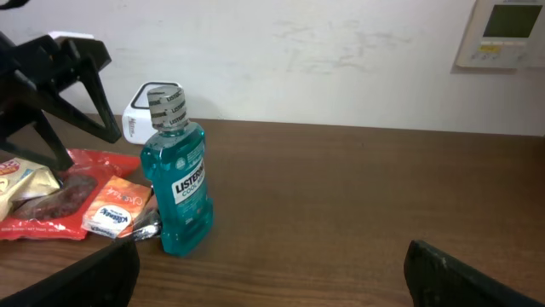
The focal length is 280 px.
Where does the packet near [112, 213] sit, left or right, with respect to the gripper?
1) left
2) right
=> 1) left
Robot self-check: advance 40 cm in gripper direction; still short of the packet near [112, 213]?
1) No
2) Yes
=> 1) No
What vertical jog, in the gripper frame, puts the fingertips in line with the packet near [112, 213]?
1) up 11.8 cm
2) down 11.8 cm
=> 2) down 11.8 cm
